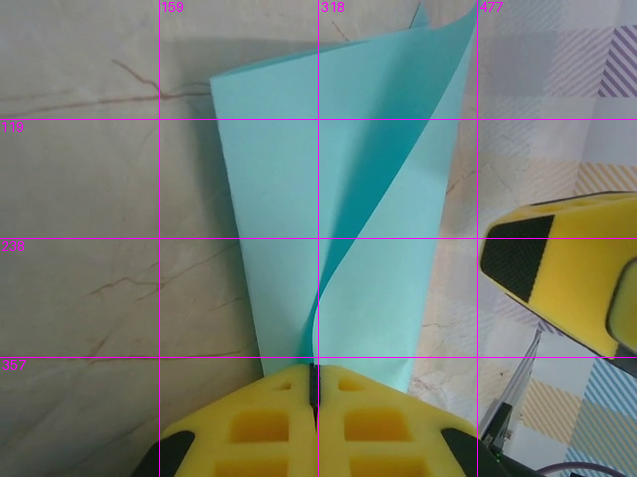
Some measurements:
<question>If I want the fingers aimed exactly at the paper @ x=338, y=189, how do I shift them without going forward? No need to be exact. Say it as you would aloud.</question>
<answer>Right by five millimetres / up by forty-four millimetres</answer>
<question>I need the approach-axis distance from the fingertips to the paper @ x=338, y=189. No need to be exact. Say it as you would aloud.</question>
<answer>Sixteen millimetres</answer>
